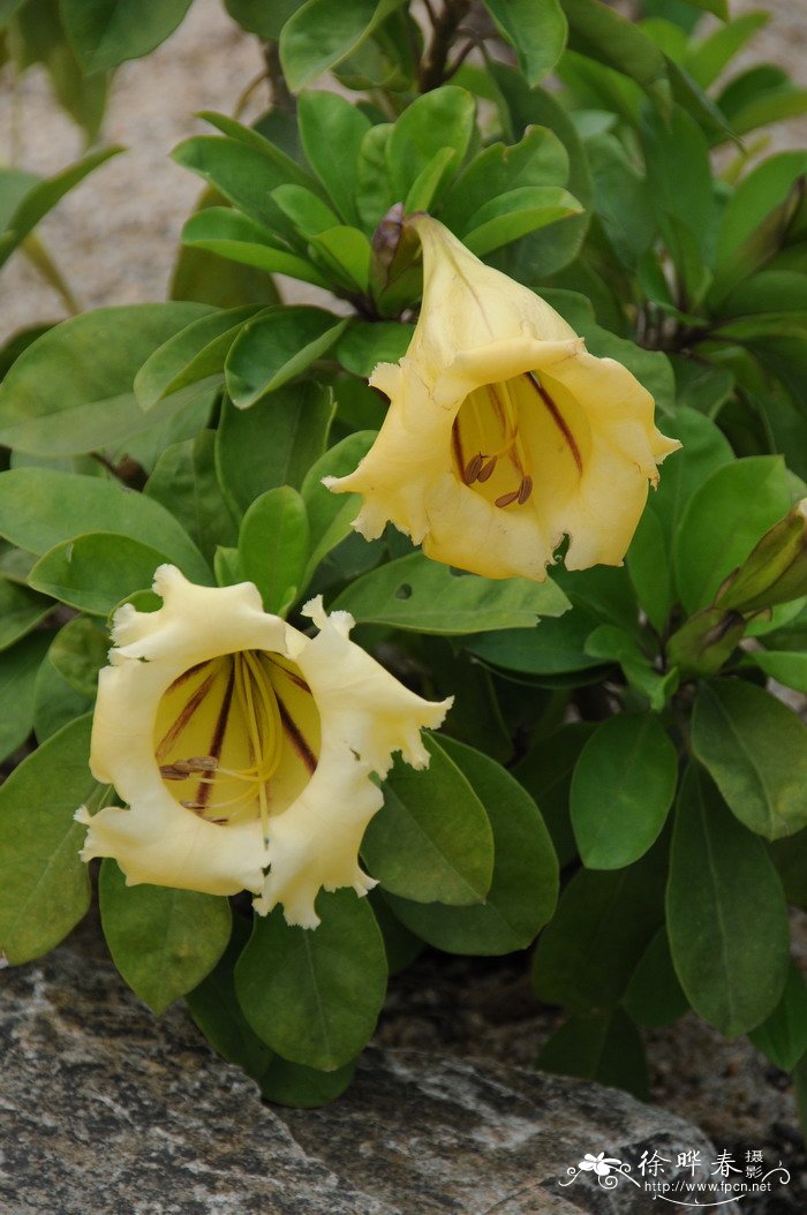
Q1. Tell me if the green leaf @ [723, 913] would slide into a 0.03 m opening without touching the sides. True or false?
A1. False

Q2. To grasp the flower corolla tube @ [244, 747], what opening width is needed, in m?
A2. Approx. 0.117 m

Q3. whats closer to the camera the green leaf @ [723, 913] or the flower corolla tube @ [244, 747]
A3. The flower corolla tube

